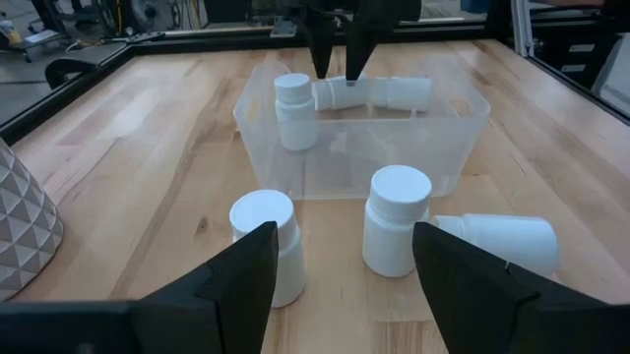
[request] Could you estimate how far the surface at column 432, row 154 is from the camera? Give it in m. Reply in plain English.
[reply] In this image, the depth of the surface at column 432, row 154 is roughly 0.254 metres.
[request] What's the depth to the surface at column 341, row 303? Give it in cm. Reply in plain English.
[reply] The range from the camera to the surface at column 341, row 303 is 21.5 centimetres.
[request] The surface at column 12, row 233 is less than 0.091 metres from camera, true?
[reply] No
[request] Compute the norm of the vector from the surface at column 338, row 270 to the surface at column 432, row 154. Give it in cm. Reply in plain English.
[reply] Straight-line distance, the surface at column 338, row 270 to the surface at column 432, row 154: 11.8 centimetres.
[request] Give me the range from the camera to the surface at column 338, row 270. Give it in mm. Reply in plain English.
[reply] The surface at column 338, row 270 has a depth from the camera of 235 millimetres.
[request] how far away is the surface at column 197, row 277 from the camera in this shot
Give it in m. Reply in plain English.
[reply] The surface at column 197, row 277 appears at a camera distance of 0.067 metres.
